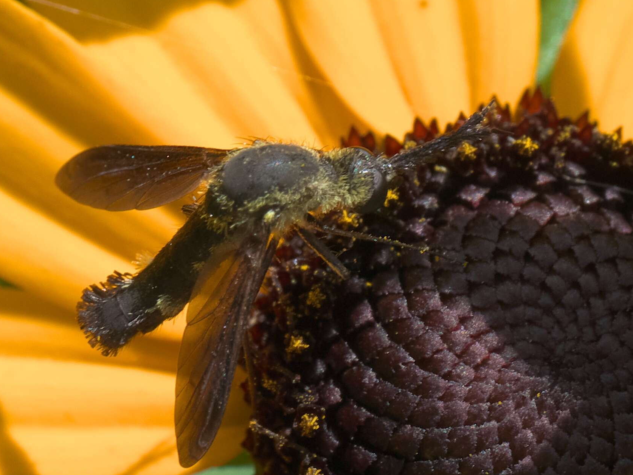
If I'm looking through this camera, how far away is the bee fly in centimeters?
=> I'd say 4 cm.
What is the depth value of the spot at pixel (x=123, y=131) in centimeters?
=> Depth: 5 cm.
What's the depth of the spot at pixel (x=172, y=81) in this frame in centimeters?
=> Around 5 cm.
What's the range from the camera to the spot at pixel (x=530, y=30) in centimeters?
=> That's 5 cm.
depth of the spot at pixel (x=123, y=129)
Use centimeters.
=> Around 5 cm.
